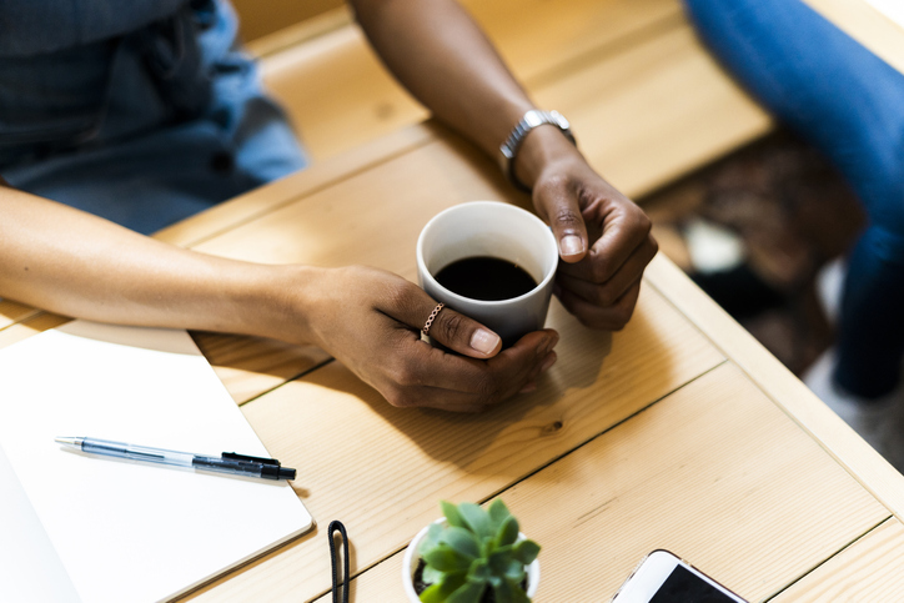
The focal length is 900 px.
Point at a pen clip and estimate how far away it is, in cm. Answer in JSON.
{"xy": [250, 458], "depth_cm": 50.0}
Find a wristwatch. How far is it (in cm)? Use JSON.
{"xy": [520, 137], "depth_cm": 61.6}
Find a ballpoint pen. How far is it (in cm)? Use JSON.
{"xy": [184, 457], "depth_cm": 50.1}
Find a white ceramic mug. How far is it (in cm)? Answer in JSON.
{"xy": [493, 242], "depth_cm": 53.9}
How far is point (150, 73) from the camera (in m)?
0.740
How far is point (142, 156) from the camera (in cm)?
73.7
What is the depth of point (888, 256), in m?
0.759
